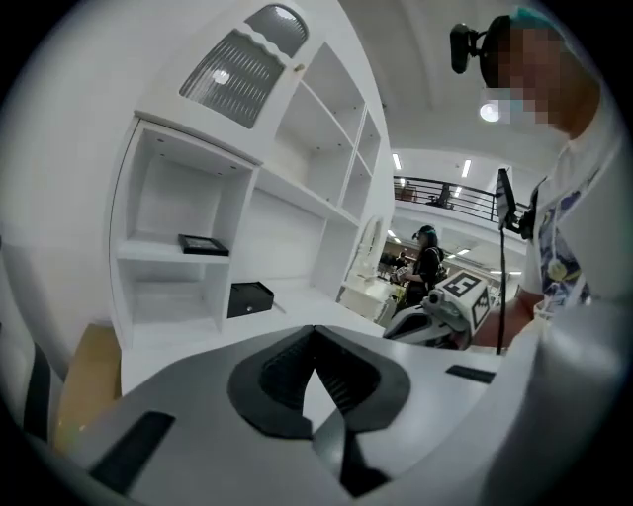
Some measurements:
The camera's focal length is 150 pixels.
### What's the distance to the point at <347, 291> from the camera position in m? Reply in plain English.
The point at <347, 291> sits about 1.40 m away.

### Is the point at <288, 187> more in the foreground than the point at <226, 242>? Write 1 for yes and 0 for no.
0

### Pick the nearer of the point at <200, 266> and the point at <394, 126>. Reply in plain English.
The closer one is the point at <200, 266>.

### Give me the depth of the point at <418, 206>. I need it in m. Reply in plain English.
About 3.53 m from the camera.

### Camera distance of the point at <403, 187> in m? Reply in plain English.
It's roughly 3.89 m from the lens.

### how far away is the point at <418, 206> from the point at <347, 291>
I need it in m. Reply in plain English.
That's roughly 3.71 m.

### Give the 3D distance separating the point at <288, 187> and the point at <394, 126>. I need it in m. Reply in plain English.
They're about 4.83 m apart.

